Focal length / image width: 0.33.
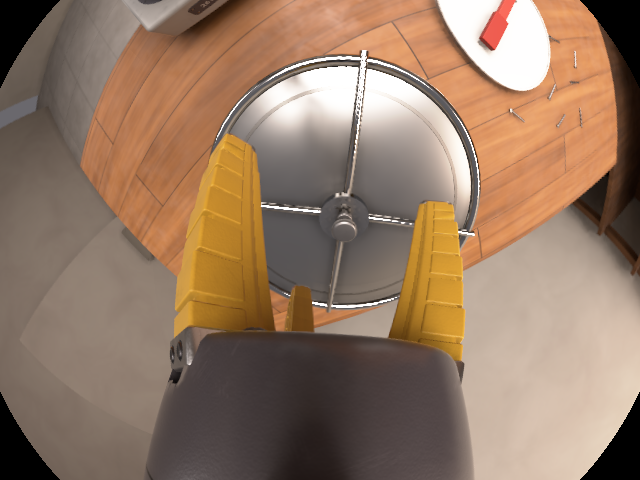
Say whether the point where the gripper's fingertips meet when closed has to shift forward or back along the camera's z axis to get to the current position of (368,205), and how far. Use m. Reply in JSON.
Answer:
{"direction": "forward", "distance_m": 0.124}

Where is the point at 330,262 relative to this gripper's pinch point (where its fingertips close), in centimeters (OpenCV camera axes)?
(1.2, 4.3, 18.0)

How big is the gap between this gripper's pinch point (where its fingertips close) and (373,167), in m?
0.134

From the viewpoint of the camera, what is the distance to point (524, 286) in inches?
33.73

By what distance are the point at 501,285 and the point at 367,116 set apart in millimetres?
1410

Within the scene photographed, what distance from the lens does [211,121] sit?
0.322 metres

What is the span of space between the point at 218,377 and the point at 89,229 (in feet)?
7.364

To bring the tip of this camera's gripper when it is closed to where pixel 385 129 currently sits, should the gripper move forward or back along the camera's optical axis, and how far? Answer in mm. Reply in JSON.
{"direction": "forward", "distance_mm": 70}

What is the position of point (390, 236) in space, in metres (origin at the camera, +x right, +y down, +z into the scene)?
(0.096, -0.005, 0.281)

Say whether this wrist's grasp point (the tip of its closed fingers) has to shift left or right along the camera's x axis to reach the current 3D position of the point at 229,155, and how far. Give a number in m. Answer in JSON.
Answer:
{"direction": "left", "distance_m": 0.042}

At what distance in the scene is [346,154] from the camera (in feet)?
0.743

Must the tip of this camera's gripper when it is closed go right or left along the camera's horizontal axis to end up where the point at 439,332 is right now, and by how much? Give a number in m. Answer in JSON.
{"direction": "right", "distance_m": 0.034}

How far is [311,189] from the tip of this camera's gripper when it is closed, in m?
0.130

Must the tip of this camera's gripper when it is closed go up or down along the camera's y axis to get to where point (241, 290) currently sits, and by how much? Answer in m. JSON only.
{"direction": "down", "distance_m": 0.023}

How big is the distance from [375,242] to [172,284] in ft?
6.206

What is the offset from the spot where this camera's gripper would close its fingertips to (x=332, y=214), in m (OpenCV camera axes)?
(0.011, -0.020, 0.116)

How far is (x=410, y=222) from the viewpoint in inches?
10.08

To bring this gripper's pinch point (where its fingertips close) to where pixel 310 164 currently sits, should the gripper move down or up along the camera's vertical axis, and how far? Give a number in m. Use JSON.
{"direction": "up", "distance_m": 0.078}

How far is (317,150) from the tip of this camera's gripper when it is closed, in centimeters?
12.9

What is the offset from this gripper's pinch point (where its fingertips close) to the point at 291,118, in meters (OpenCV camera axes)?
(-0.035, -0.124, 0.073)
